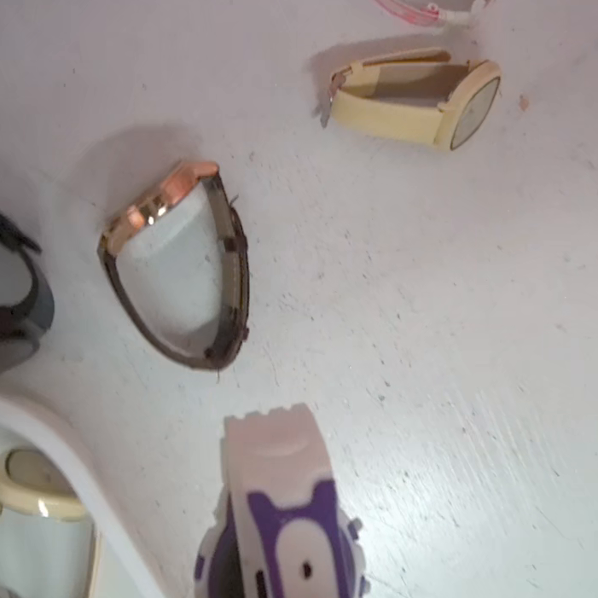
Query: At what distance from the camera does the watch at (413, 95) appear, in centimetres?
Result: About 24.2 centimetres.
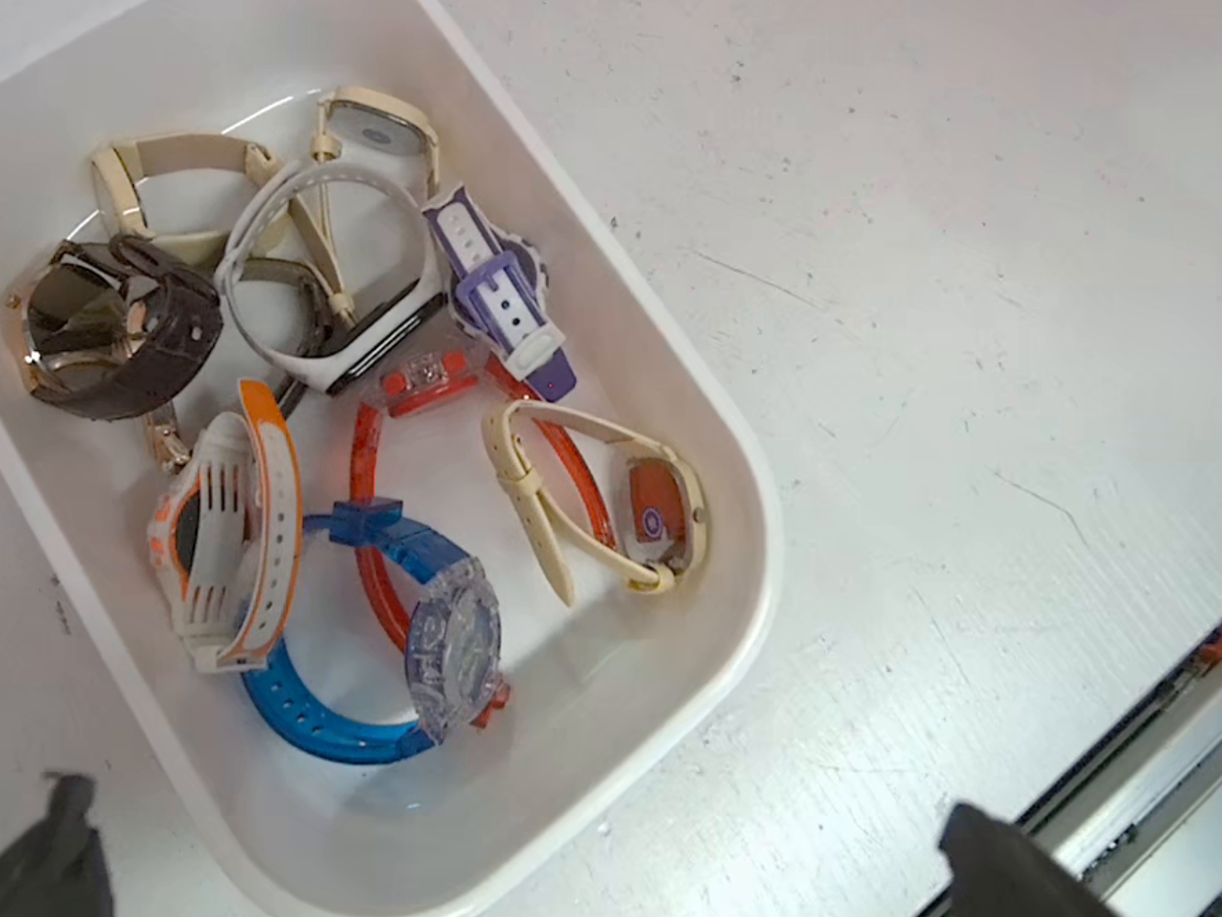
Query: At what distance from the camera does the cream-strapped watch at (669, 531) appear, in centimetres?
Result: About 28.3 centimetres.
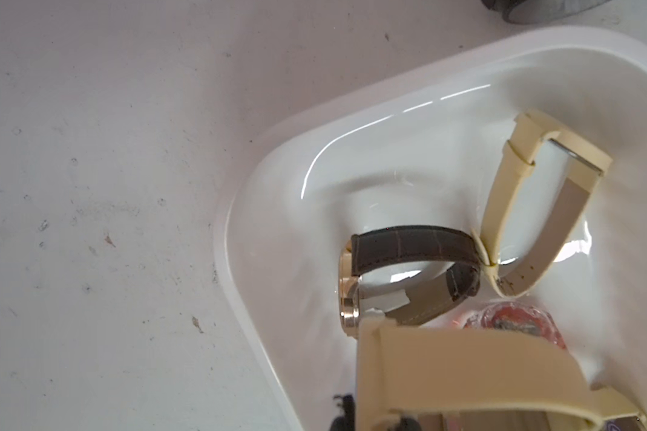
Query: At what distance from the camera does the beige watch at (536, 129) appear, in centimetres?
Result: About 15.5 centimetres.
